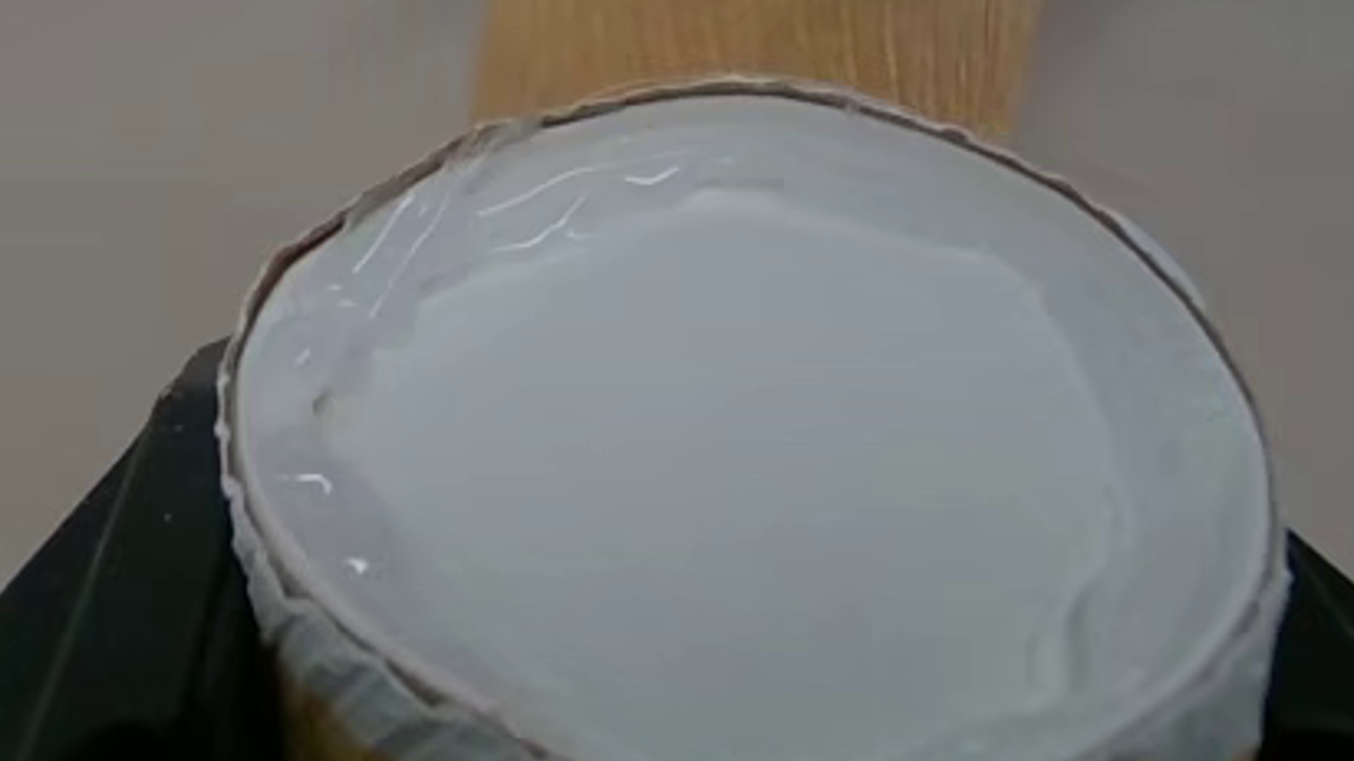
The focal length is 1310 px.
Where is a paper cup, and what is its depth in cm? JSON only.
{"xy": [759, 541], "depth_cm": 6.3}
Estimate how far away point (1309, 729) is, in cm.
6.1
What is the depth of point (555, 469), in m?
0.065
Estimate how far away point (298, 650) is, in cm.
6.1
